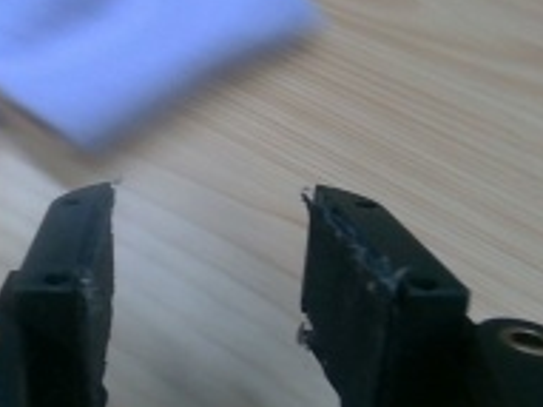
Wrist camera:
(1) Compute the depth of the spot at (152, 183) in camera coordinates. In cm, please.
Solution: 15.8
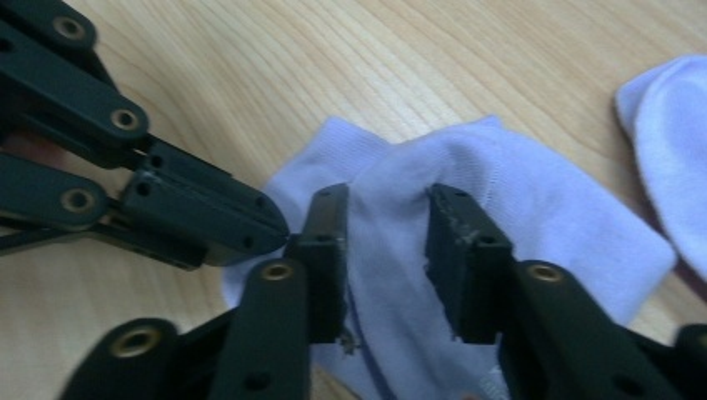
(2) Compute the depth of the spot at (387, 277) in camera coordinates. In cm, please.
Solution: 9.1
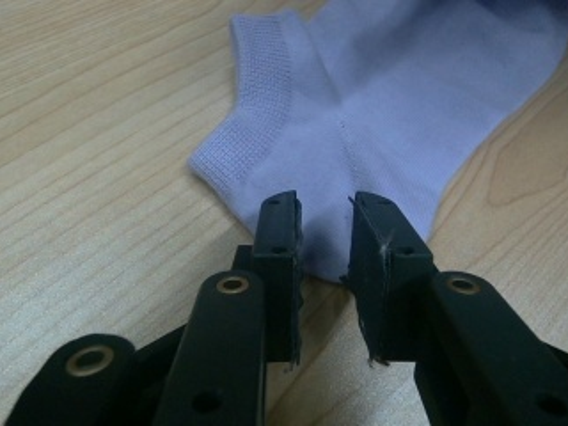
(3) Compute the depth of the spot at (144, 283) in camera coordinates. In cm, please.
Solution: 10.7
